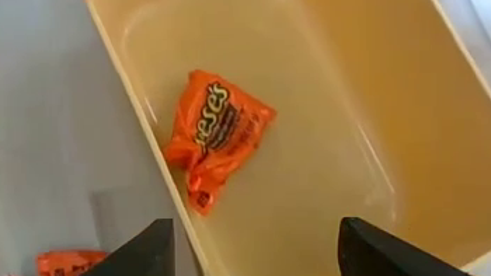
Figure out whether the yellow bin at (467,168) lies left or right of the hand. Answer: right
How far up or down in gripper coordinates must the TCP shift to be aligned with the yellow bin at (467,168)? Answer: down: 0.020m
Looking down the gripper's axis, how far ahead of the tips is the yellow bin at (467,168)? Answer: approx. 0.103m
